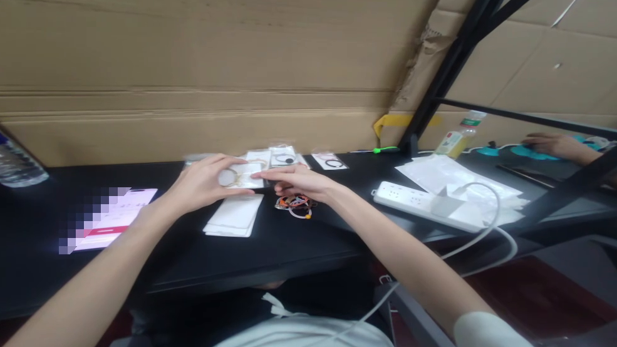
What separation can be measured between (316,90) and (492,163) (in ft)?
2.206

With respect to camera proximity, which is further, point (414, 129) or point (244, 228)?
point (414, 129)

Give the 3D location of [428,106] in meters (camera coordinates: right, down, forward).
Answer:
(0.340, -0.253, 0.562)

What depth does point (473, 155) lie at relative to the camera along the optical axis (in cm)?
72.3

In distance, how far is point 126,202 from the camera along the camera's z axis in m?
0.354

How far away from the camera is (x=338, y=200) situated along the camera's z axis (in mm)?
312

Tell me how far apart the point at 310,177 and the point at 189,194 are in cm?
18.7

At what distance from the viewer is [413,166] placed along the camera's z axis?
1.878 ft

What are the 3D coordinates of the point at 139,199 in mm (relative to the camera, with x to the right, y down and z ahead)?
(-336, 68, 366)

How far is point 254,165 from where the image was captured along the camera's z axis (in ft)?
1.218

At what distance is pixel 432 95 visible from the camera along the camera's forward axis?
54.3 centimetres

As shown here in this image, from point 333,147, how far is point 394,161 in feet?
0.657

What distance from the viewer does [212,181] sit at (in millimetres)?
297

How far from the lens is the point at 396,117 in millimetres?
585

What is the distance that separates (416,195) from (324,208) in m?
0.199

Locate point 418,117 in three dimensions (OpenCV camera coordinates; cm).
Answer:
(33.0, -22.3, 59.4)

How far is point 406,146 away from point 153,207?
0.686 m

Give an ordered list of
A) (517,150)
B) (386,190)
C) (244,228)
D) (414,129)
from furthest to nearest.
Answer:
(517,150) > (414,129) > (386,190) > (244,228)

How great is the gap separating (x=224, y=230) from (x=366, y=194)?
31.5 cm

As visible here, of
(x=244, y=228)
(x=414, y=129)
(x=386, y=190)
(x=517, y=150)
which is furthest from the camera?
(x=517, y=150)

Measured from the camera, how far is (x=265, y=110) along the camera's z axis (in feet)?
1.595

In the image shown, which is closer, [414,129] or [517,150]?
[414,129]
